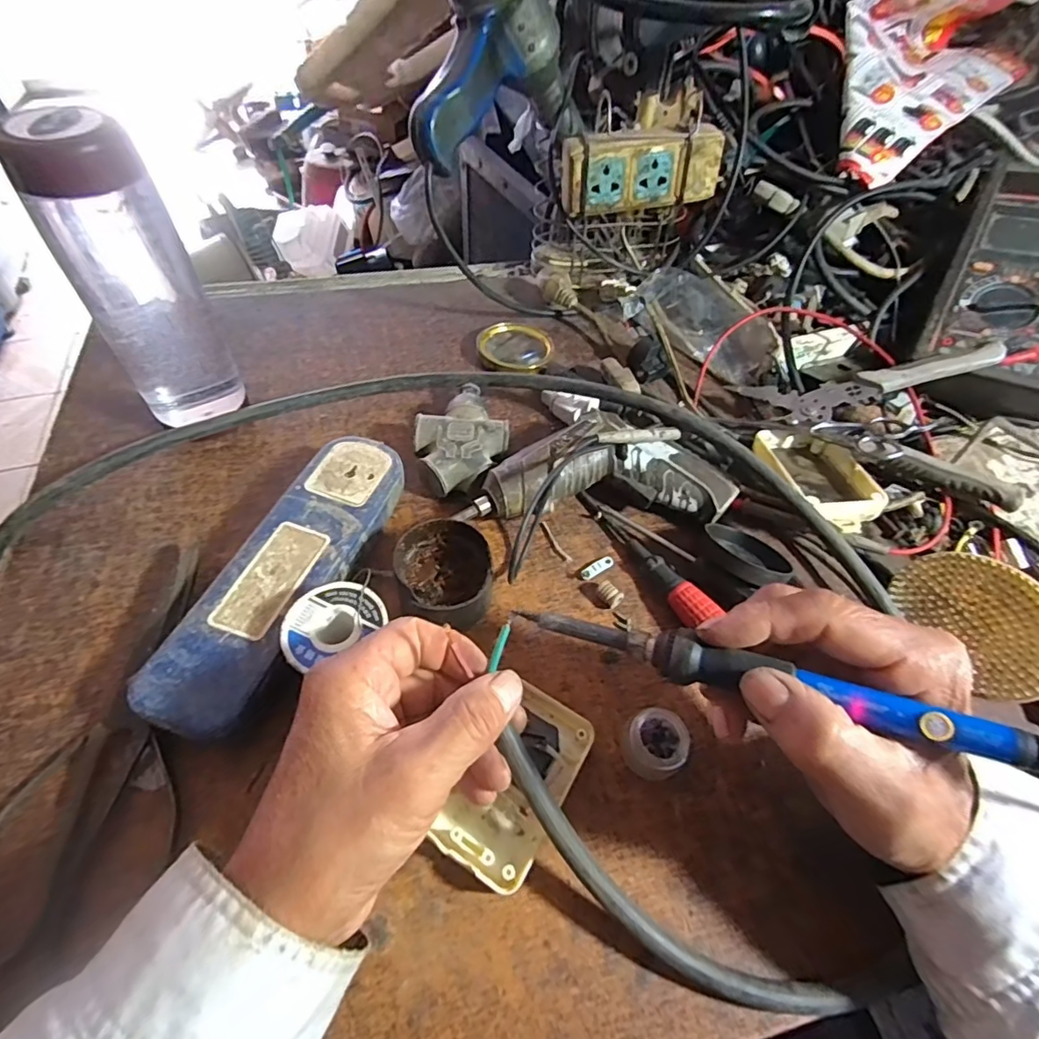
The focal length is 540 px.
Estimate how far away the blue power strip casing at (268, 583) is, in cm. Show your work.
Opposite edges: (390, 449), (160, 729)
True size across the line of sight ≈ 21.8 cm
Apparent size = sqrt((390 - 160)^2 + (729 - 449)^2) = 362 px
Distance from the camera = focal length * true size / apparent size = 540 * 21.8 / 362 = 32.5 cm
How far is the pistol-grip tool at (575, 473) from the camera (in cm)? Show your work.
Opposite edges: (453, 518), (686, 449)
True size across the line of sight ≈ 16.5 cm
Apparent size = sqrt((686 - 453)^2 + (518 - 449)^2) = 243 px
Distance from the camera = focal length * true size / apparent size = 540 * 16.5 / 243 = 36.7 cm
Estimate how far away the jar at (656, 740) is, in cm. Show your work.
Opposite edges: (656, 707), (656, 781)
True size across the line of sight ≈ 4.0 cm
Apparent size = 781 - 707 = 74 px
Distance from the camera = focal length * true size / apparent size = 540 * 4.0 / 74 = 29.2 cm
